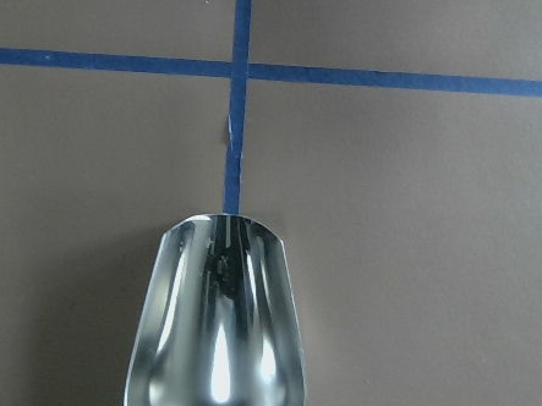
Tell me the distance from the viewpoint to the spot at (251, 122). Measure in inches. roughly 13.7 inches
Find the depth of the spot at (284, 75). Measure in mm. roughly 349 millimetres
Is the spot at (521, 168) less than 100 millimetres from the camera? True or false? false
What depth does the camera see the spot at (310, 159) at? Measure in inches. roughly 13.8 inches
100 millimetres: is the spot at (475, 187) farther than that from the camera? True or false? true
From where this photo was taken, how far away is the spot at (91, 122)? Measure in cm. roughly 34.7 centimetres
